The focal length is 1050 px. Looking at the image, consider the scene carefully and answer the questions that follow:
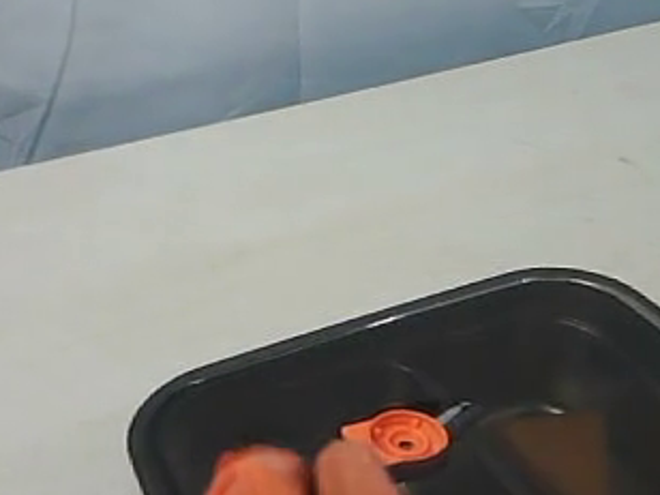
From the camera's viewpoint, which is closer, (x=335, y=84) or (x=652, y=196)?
(x=652, y=196)

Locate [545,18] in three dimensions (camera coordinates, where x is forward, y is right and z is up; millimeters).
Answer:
(941, 190, 203)

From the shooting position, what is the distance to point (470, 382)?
1.548ft

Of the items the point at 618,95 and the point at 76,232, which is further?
the point at 618,95

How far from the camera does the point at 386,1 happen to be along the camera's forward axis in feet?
2.81

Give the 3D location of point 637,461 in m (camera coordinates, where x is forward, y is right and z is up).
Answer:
(0.429, 0.123, -0.086)

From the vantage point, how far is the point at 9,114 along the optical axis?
2.497ft

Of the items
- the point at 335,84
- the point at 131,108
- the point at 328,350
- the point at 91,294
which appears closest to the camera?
the point at 328,350

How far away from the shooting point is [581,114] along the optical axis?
30.85 inches

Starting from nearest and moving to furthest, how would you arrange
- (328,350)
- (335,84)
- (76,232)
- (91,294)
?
(328,350), (91,294), (76,232), (335,84)

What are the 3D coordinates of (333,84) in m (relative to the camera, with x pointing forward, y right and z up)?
(0.875, 0.003, 0.135)

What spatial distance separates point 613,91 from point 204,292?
0.39 metres

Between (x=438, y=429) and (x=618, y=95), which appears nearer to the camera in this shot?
(x=438, y=429)

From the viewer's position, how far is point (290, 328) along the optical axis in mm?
567

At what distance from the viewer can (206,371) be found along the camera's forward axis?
0.43 metres

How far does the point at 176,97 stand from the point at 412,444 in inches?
19.03

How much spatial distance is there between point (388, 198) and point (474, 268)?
93 millimetres

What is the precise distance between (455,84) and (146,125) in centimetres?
24.4

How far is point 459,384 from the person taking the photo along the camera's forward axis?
0.47 metres

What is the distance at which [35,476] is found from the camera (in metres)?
0.47

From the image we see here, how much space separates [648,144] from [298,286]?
29.5 cm

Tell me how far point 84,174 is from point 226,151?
0.10 m

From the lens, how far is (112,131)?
806 millimetres
